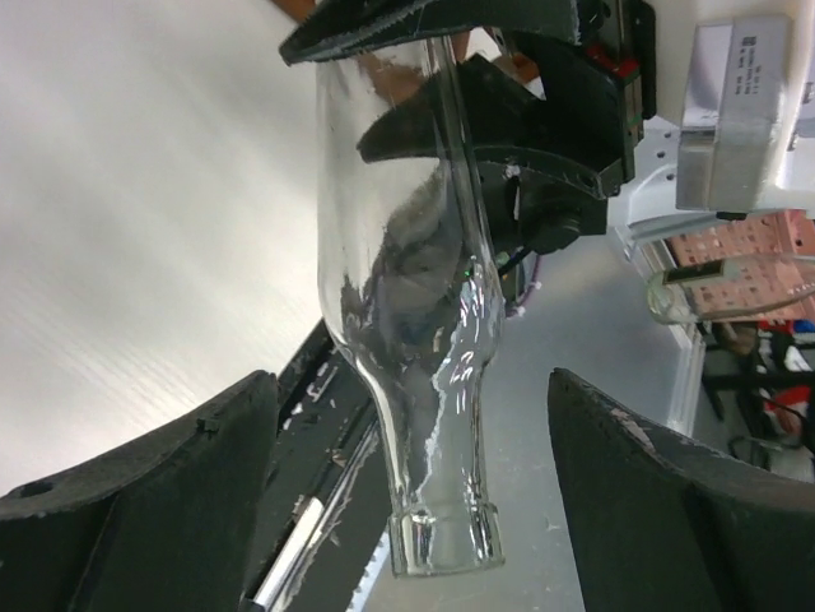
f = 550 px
claw tip to the bottle at (410, 293) distance = 2 centimeters
